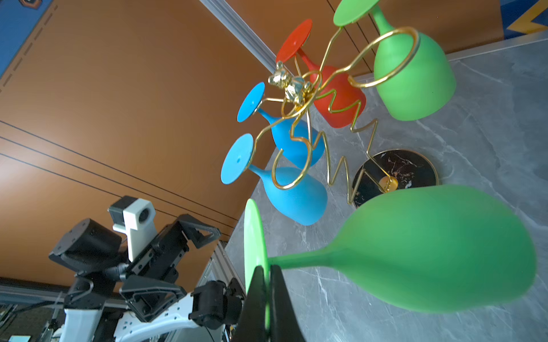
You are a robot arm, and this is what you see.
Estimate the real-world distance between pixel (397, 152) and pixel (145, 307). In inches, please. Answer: 19.7 inches
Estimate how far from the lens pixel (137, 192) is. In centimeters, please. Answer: 66.0 centimeters
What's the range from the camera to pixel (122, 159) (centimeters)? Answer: 62.5 centimeters
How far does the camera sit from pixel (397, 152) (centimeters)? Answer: 39.8 centimeters
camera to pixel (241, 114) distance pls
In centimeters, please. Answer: 34.8 centimeters
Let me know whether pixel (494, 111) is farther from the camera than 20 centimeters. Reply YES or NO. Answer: YES
